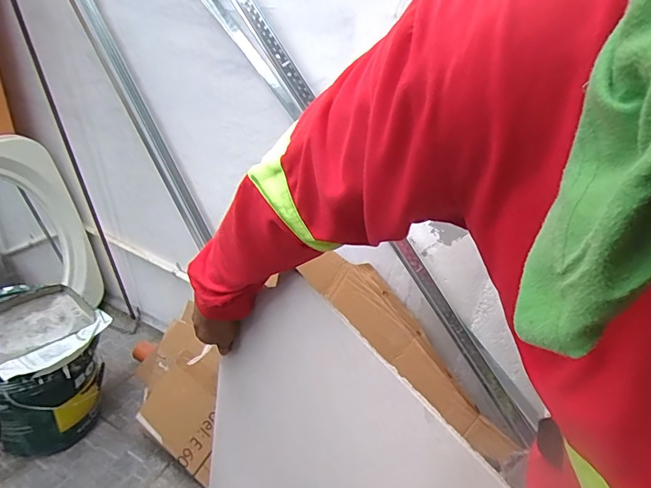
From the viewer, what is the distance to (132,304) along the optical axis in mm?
1714

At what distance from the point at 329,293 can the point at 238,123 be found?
0.456m

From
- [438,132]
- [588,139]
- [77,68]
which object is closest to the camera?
[588,139]

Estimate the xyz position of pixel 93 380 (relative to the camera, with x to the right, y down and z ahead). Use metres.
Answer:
(-0.616, 0.363, 1.227)

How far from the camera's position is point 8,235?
1.891 m

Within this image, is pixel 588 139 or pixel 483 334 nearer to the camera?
pixel 588 139

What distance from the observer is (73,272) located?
1.650 metres

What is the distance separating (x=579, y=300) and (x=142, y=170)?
1.323 meters

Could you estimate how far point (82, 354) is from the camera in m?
1.109

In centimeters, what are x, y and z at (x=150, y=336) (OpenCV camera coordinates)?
(-61.6, 32.9, 162.4)

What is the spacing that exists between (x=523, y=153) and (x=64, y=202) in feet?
5.231

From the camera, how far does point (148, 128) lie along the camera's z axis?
118.2 cm

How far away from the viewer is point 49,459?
1.221 meters

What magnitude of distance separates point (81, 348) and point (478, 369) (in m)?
0.909

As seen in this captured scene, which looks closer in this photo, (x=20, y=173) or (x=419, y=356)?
(x=419, y=356)

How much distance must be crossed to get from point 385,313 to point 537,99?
874 mm

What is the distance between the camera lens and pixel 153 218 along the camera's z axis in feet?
4.419

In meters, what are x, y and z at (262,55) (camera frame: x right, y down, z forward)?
(-0.123, -0.373, 0.898)

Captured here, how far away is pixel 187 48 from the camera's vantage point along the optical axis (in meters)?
1.036

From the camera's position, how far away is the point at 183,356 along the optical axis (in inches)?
46.70

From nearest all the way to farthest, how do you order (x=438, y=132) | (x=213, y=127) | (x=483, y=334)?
1. (x=438, y=132)
2. (x=483, y=334)
3. (x=213, y=127)

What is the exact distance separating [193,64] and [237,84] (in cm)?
12.1

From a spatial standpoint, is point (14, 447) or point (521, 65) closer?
point (521, 65)
